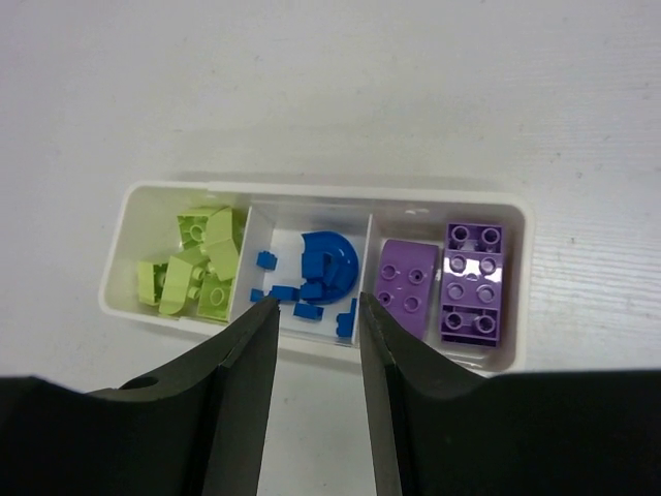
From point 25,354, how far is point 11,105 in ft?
0.95

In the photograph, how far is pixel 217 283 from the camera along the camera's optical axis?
29.7 centimetres

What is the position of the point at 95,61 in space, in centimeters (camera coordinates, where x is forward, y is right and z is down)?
(43.6, -25.6, -20.5)

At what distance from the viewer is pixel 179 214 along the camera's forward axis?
1.012ft

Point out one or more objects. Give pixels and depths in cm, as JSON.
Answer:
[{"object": "white tray", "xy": [320, 191], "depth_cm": 24.6}]

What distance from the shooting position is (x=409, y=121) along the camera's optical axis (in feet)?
1.00

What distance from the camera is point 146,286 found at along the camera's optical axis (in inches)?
11.80

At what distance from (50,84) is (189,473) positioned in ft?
1.76

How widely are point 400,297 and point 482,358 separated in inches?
2.54

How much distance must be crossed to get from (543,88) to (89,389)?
426 millimetres

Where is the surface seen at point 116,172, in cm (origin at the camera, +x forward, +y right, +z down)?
(38.9, -20.8, -7.6)

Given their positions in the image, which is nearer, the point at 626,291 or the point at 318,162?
the point at 626,291

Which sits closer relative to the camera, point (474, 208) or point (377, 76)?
point (474, 208)

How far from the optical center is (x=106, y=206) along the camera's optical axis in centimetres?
38.3

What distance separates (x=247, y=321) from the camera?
0.12m

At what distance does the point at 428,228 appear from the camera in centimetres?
25.8

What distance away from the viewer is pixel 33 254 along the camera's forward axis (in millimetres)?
400

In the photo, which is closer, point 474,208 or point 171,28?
point 474,208
